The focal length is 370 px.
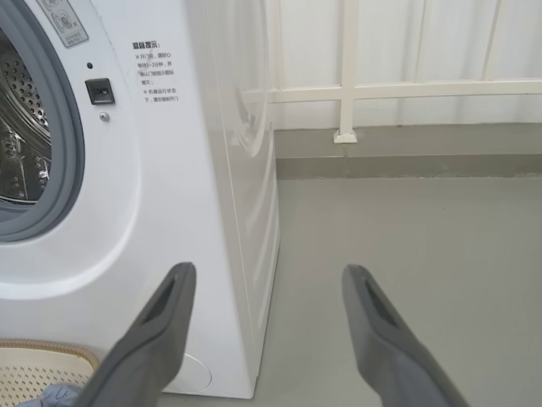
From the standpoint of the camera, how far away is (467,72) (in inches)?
42.76

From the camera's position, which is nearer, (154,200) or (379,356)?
(379,356)

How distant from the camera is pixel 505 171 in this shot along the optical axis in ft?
3.48

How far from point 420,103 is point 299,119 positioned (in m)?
0.38

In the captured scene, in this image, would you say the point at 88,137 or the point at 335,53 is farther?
the point at 335,53

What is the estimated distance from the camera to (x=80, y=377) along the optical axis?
1.605ft

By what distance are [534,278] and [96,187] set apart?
2.532ft

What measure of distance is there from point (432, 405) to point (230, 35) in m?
0.38

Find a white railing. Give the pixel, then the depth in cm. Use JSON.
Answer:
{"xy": [492, 85], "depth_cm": 104.4}

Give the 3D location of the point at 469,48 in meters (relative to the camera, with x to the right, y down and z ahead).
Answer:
(0.543, -0.424, 1.053)

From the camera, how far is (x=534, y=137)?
1131 mm

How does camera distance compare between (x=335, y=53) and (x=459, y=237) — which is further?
(x=335, y=53)

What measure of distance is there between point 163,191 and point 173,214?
26 mm

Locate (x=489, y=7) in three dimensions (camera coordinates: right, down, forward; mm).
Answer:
(569, -511, 1000)

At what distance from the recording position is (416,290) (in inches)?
28.12

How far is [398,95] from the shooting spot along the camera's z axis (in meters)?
1.08

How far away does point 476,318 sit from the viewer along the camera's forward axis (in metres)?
0.64

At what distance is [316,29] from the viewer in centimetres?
105.7
